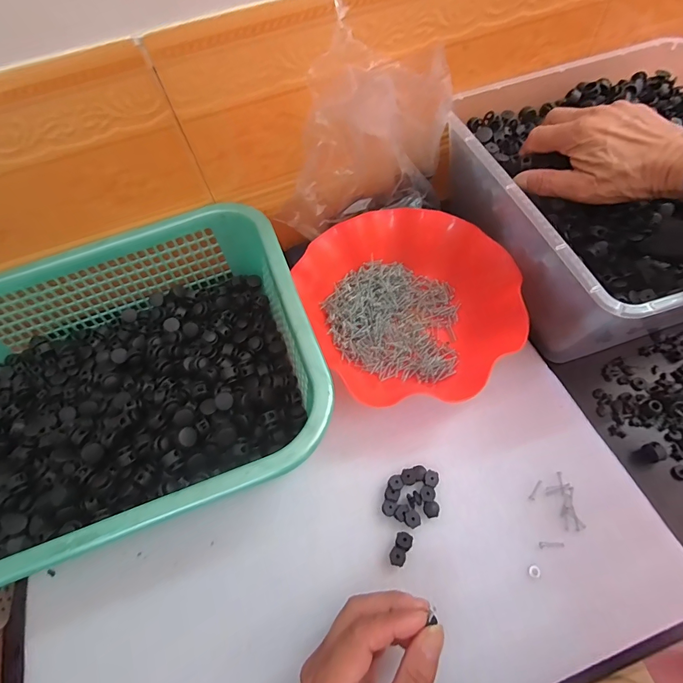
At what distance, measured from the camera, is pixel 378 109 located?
1.109 ft

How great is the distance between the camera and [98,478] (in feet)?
1.031

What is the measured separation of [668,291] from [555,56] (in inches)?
11.44

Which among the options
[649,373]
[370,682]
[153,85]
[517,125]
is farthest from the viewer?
[517,125]

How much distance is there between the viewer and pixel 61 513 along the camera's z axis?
0.315m

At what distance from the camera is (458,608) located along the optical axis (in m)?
0.304

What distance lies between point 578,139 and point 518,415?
0.253m

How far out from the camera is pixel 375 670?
0.276 meters

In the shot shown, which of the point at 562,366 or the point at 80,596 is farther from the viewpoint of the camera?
the point at 562,366

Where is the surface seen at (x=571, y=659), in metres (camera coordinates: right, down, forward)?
(0.167, 0.231, 0.280)

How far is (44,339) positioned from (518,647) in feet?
1.805

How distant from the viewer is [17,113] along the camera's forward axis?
0.995 ft

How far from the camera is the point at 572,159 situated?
347 mm

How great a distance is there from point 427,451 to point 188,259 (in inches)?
13.15

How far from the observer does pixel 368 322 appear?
0.425 m

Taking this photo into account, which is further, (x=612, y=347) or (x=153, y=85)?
(x=612, y=347)

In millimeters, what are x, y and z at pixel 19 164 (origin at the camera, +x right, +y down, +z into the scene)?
(-276, -151, 330)

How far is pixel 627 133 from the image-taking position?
320 mm

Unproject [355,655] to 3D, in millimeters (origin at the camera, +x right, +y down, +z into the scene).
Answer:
(9, 192, 236)

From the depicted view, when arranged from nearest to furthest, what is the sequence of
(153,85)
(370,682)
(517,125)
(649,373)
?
(370,682), (153,85), (649,373), (517,125)

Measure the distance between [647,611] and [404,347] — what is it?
281 millimetres

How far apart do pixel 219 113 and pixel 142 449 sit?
30.7cm

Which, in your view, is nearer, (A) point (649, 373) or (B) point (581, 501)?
(B) point (581, 501)
